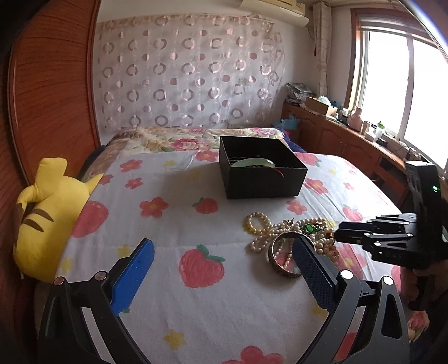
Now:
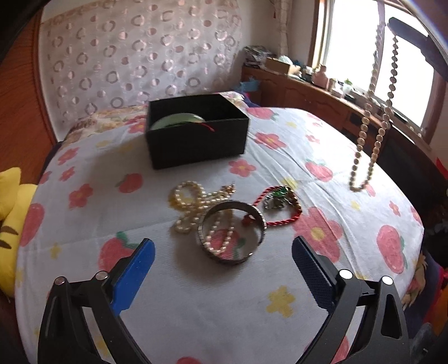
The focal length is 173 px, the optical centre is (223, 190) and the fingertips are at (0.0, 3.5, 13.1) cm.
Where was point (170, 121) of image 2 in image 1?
[250, 162]
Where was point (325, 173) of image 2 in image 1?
[357, 217]
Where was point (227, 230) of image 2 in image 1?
[288, 253]
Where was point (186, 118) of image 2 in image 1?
[262, 162]
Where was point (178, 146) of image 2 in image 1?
[252, 183]
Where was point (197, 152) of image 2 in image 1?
[265, 190]
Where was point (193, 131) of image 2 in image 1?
[267, 173]
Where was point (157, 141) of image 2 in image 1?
[237, 177]
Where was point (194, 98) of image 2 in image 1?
[259, 141]
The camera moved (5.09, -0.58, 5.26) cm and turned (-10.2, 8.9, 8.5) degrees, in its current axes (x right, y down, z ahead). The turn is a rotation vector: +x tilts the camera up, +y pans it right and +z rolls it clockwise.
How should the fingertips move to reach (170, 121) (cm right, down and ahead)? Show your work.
Match in image 1: (250, 162)
Lens distortion: too large to triangulate
Depth by eye: about 17.0 cm
Right of the camera: about -5.8 cm
Down from the camera: about -7.5 cm
From the fingertips = (right, down, depth) - fingertips = (-5.8, -7.5, 17.0) - (0.0, 3.5, 13.1) = (-5.8, -11.0, 3.9) cm
If I closed now, would that point be between the fingertips? no
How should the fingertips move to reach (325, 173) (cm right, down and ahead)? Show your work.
Match in image 1: (357, 217)
Lens distortion: too large to triangulate
Depth by eye: about 22.8 cm
Right of the camera: about 15.5 cm
Down from the camera: about -2.6 cm
From the fingertips = (right, down, depth) - fingertips = (15.5, -2.6, 22.8) - (0.0, 3.5, 13.1) = (15.5, -6.1, 9.7) cm
If I closed now, would that point be between the fingertips? no
